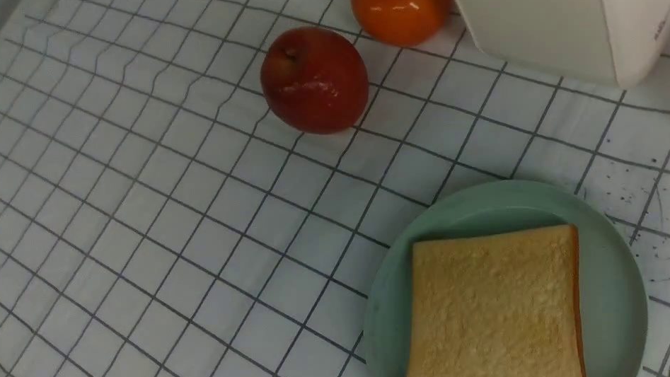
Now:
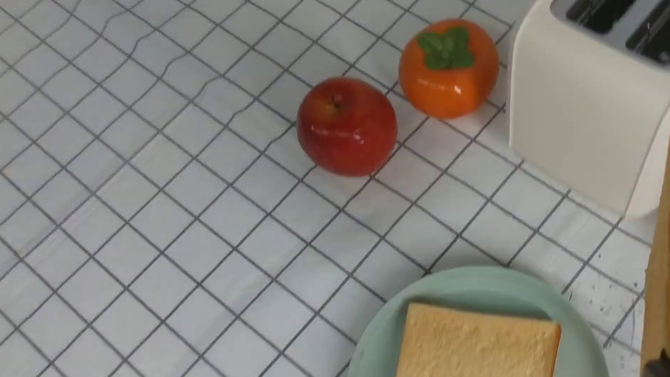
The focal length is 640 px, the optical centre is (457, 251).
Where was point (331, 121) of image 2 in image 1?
[290, 75]
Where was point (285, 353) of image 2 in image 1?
[306, 325]
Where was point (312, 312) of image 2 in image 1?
[325, 278]
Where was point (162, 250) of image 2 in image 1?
[179, 253]
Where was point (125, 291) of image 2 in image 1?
[153, 300]
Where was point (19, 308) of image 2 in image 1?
[66, 338]
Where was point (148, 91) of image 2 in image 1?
[142, 110]
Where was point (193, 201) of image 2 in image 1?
[198, 199]
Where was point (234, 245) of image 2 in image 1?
[242, 232]
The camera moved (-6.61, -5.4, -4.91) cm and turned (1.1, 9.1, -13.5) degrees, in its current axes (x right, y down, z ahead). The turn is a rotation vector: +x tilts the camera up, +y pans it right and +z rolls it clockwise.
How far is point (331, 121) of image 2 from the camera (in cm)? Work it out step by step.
In image 1: (290, 75)
Lens distortion: small
With the camera's turn undone = (290, 75) rotated by (-1.1, -9.1, 13.5) degrees = (226, 32)
Disparity in x = 226 − 331 = -105 px
Pixels from centre = 226 − 457 = -231 px
Depth = (focal length × move right − pixels from centre × move ahead) ÷ disparity = (640 × (-6.61) − (-231) × (-4.91)) ÷ (-105) = (-4230.4 − 1134.21) ÷ (-105) = -5364.61 ÷ (-105) = 51.1 cm
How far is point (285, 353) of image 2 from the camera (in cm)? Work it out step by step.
In image 1: (306, 325)
Lens distortion: small
With the camera's turn undone = (306, 325) rotated by (-1.1, -9.1, 13.5) degrees = (178, 290)
Disparity in x = 178 − 285 = -107 px
Pixels from centre = 178 − 457 = -279 px
Depth = (focal length × move right − pixels from centre × move ahead) ÷ disparity = (640 × (-6.61) − (-279) × (-4.91)) ÷ (-107) = (-4230.4 − 1369.89) ÷ (-107) = -5600.29 ÷ (-107) = 52.3 cm
